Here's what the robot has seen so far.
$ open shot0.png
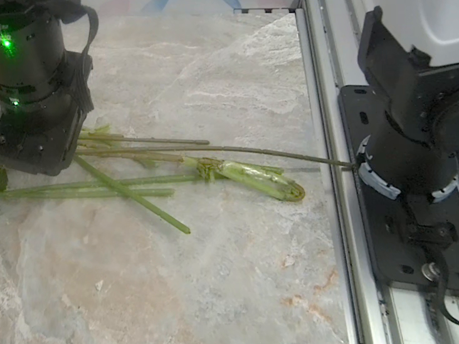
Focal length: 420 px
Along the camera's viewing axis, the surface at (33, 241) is 359 millimeters out.
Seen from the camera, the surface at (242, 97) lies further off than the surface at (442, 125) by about 168 millimeters.
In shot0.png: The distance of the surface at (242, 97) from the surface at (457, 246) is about 213 millimeters.
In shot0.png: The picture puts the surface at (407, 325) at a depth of 372 millimeters.
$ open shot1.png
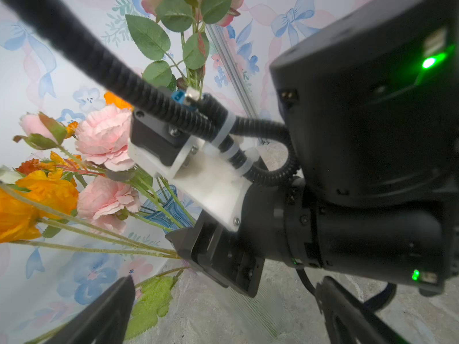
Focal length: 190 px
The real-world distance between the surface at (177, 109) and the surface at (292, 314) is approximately 391 millimeters.
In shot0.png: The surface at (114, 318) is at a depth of 336 millimeters.
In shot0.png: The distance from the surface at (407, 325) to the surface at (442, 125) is 137 millimeters.
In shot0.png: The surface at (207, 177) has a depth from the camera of 418 millimeters.
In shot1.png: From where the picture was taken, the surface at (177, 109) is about 78 millimeters away.
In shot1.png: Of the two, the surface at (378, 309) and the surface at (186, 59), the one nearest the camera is the surface at (378, 309).
